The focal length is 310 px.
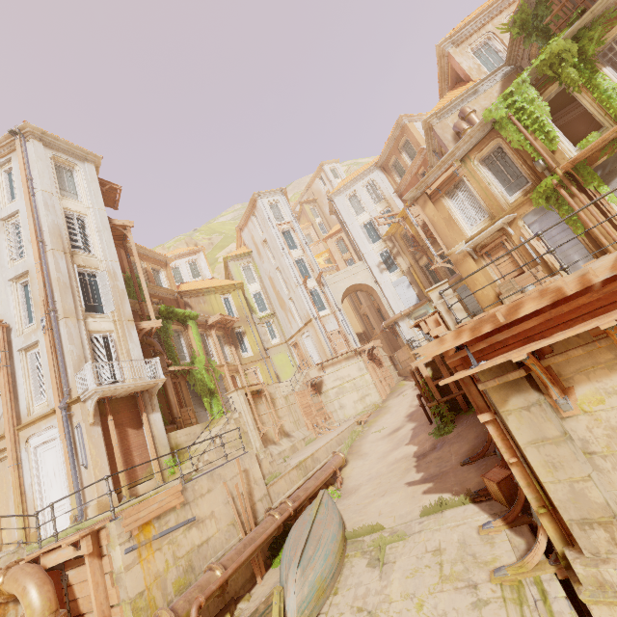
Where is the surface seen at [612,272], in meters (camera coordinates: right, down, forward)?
(4.12, -0.49, 4.18)

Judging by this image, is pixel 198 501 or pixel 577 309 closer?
pixel 577 309

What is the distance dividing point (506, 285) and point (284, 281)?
21986mm

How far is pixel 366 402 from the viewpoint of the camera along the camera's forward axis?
85.6 ft

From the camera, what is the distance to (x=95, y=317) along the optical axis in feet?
51.3

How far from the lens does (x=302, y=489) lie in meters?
12.1

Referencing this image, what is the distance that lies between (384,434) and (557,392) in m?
14.4

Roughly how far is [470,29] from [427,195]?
1095 centimetres

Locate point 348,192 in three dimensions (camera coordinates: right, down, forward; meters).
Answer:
(4.56, -13.24, 35.16)

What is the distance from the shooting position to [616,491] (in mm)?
4832

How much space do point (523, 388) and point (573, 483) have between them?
5.26 ft

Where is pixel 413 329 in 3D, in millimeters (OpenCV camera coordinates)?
(10267, 2035, 30281)

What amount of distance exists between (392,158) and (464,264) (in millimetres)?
19926

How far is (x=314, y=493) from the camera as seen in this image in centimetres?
1327

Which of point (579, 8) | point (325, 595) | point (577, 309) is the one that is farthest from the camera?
point (579, 8)

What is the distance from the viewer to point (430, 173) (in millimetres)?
17703

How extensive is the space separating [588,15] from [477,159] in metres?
5.91

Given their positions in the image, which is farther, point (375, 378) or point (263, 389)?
point (375, 378)

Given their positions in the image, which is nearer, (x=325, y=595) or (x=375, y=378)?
(x=325, y=595)

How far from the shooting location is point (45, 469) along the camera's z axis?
12.7 m

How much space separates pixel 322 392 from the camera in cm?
2603

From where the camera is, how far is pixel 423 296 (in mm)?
30422

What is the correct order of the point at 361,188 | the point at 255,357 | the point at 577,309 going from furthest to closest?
1. the point at 361,188
2. the point at 255,357
3. the point at 577,309
